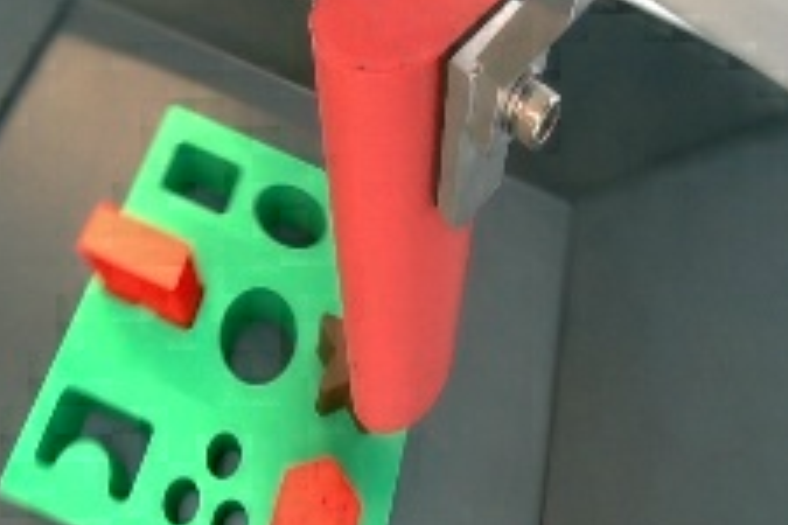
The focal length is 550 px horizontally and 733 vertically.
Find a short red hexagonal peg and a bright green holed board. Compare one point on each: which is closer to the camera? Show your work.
Short red hexagonal peg: at (320, 509), depth: about 29.7 cm
Bright green holed board: at (155, 442), depth: about 34.3 cm
Comparison: 29.7 < 34.3
Closer to the camera: short red hexagonal peg
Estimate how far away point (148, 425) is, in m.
0.355
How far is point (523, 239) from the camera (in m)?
0.490
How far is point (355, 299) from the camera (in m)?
0.178
